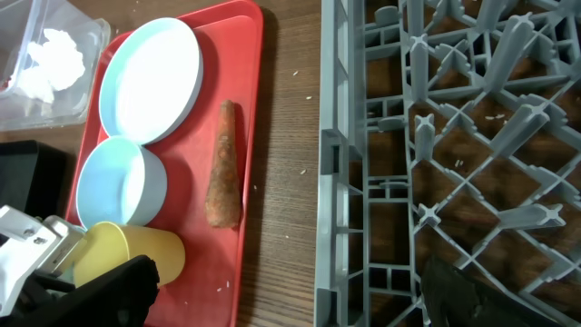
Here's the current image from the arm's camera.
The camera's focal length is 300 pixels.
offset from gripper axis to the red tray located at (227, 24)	Left 8.1cm, then up 7.7cm.
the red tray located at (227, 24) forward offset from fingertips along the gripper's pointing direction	35.1cm.
